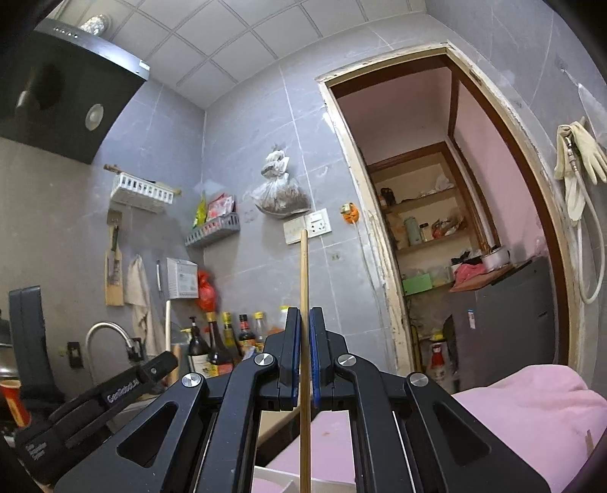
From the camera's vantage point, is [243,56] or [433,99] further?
[433,99]

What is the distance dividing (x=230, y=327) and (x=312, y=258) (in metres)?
0.424

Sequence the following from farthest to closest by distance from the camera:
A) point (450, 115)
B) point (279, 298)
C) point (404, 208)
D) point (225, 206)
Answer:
point (404, 208)
point (450, 115)
point (225, 206)
point (279, 298)

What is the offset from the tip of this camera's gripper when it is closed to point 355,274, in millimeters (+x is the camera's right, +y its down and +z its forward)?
(169, 30, 593)

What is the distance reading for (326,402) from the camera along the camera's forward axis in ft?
0.217

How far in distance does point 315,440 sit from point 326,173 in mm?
797

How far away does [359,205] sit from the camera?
29.40 inches

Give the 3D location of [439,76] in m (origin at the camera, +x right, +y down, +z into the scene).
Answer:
(1.011, -1.295, 1.109)

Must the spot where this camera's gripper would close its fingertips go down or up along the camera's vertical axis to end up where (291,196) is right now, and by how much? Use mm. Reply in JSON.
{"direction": "up", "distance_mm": 228}

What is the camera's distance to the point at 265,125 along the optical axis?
0.984 m

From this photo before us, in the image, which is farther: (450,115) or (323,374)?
(450,115)

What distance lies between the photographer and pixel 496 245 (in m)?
1.341

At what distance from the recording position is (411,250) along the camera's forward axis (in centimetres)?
186.6

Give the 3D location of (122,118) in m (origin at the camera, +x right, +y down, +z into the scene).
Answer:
(-0.823, -0.618, 0.697)

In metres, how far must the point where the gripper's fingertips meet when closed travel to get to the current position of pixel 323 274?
0.643

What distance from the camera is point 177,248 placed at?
0.912m

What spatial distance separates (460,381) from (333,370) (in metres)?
1.677

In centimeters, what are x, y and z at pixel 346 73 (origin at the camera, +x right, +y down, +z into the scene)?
(21.1, -84.3, 84.0)

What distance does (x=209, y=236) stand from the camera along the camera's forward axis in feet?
3.017

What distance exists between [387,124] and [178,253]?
6.476 feet

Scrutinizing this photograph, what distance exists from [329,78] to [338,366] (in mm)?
1186

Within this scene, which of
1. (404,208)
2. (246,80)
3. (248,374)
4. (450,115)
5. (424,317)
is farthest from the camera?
(404,208)

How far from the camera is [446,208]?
5.798 feet

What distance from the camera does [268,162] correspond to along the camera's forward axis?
0.830m

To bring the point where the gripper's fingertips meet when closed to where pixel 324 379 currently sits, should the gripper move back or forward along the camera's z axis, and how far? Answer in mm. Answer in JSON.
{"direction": "back", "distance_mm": 57}

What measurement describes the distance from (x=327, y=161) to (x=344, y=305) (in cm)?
51.7

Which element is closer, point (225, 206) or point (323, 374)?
point (323, 374)
